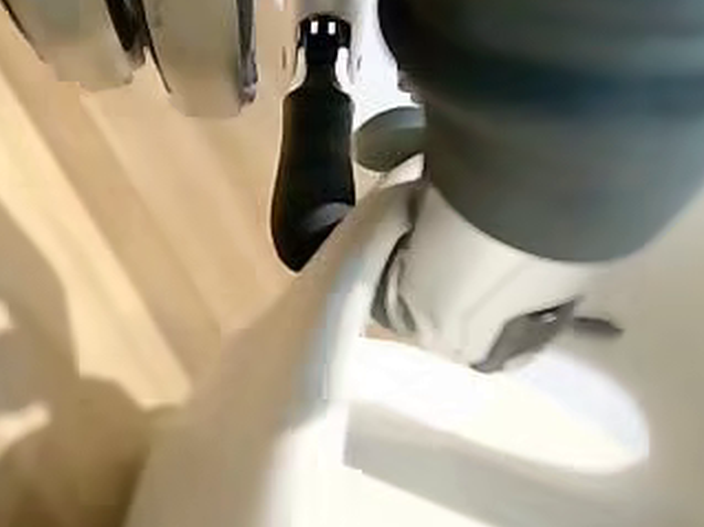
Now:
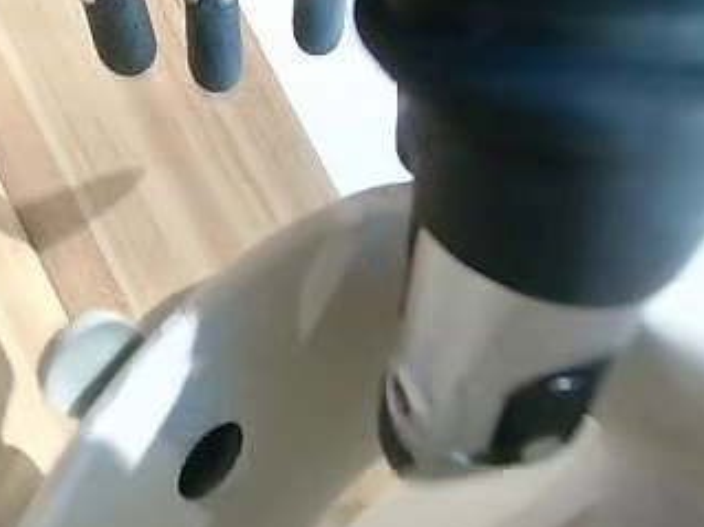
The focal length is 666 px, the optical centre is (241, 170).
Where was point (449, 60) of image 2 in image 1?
on the gripper
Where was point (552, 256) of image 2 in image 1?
on the gripper
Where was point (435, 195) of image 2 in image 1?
on the gripper
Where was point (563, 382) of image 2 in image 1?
on the gripper
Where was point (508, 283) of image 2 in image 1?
on the gripper
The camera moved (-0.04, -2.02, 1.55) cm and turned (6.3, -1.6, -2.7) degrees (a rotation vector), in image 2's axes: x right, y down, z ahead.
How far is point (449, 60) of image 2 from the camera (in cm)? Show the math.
Same point in image 1: it moves with the camera, so can't triangulate
Estimated depth ≈ 5.6 cm
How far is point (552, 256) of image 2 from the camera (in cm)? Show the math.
Same point in image 1: it moves with the camera, so can't triangulate
Estimated depth ≈ 6.3 cm
